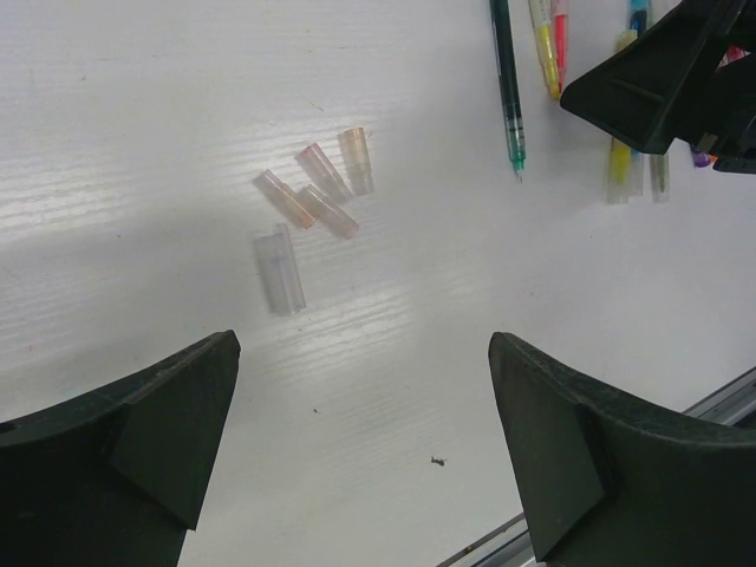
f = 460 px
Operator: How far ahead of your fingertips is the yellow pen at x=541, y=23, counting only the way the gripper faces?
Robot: 22.2 centimetres.
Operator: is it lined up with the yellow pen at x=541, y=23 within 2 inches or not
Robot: No.
